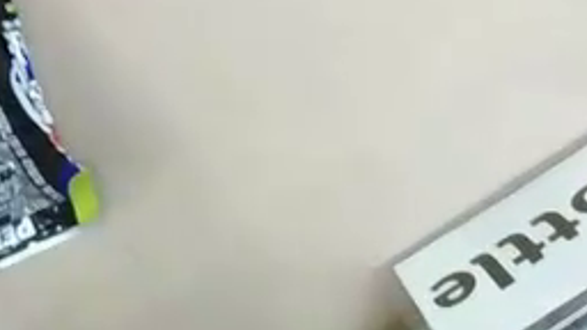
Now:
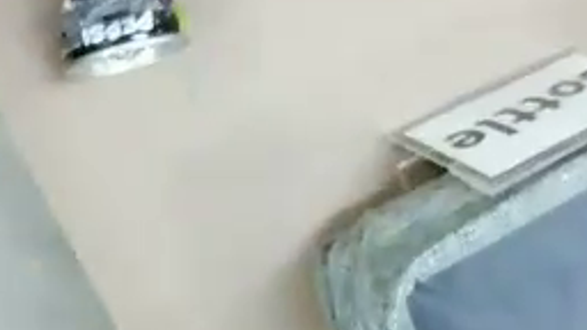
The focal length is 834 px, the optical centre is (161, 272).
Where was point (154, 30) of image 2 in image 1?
[40, 235]
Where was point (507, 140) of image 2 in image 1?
[497, 299]
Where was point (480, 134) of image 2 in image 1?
[471, 281]
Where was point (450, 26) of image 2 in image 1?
[450, 115]
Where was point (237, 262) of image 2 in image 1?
out of view
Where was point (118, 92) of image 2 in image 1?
[56, 266]
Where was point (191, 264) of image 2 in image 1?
out of view
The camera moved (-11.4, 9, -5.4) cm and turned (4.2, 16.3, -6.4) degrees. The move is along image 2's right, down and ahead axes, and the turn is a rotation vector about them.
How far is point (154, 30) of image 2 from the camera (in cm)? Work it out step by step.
Same point in image 1: (40, 235)
Lens distortion: too large to triangulate
Depth by eye ≈ 30.8 cm
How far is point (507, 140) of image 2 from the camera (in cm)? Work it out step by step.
Same point in image 1: (497, 299)
Lens distortion: too large to triangulate
Depth by eye ≈ 32.3 cm
